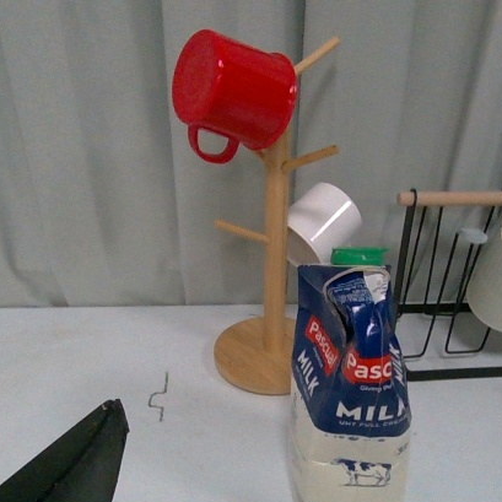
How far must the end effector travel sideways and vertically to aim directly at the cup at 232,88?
left 1.4 inches and up 1.1 inches
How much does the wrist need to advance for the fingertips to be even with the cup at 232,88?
11.2 inches
